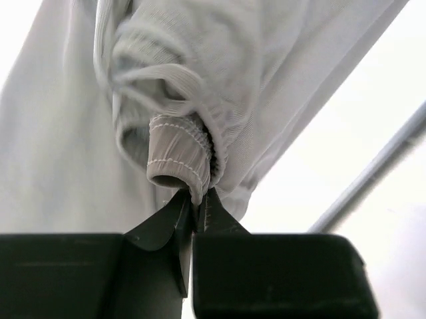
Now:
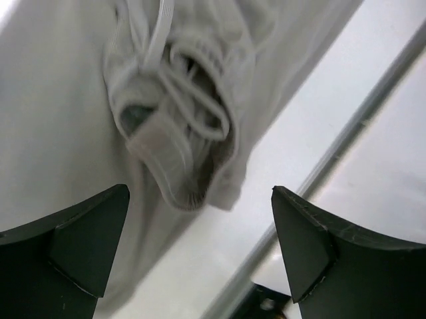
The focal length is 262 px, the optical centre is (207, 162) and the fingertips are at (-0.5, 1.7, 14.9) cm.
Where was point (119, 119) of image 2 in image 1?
[120, 144]
